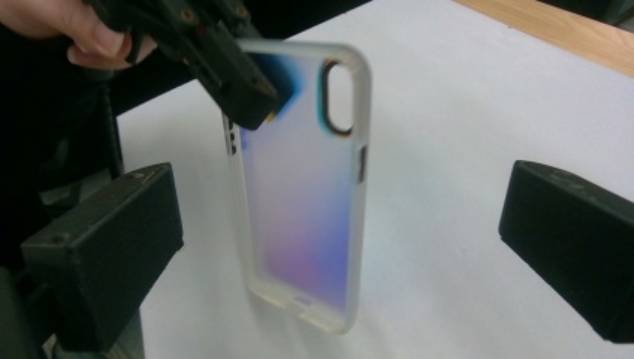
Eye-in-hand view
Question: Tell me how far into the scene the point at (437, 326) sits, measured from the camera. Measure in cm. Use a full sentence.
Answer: The point at (437, 326) appears at a camera distance of 21.5 cm.

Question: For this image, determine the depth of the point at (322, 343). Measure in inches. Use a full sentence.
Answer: From where the picture was taken, the point at (322, 343) is about 8.8 in away.

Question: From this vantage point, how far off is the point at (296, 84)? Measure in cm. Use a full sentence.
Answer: From the lens, the point at (296, 84) is about 13.2 cm away.

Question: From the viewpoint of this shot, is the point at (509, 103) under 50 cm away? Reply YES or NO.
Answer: YES

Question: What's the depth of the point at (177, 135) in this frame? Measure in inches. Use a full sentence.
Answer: The estimated depth of the point at (177, 135) from the camera is 15.9 in.

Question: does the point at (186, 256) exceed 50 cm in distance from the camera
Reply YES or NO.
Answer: NO

